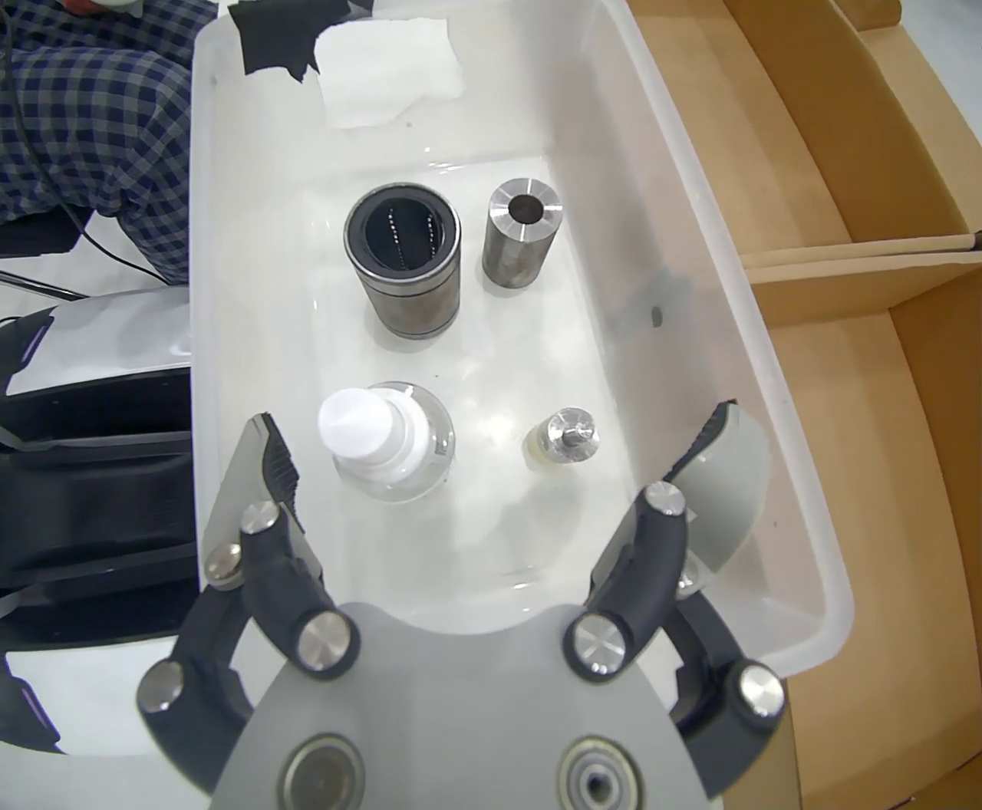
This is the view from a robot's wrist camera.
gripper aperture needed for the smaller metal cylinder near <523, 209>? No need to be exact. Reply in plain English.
About 4 centimetres.
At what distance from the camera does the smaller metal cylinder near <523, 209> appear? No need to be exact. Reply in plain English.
Close to 19 centimetres.
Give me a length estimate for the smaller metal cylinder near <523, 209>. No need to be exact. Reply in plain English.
About 6 centimetres.
